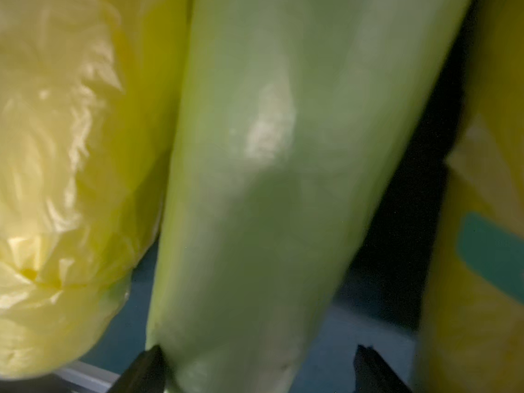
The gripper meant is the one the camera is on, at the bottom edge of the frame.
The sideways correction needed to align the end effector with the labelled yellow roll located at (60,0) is 3.6 centimetres to the left.
